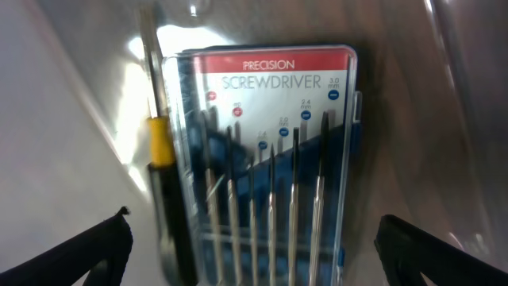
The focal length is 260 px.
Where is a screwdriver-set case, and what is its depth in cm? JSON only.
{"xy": [265, 102], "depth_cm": 10.7}
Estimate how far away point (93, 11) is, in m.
0.12
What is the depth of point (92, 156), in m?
0.16
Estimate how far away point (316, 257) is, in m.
0.13
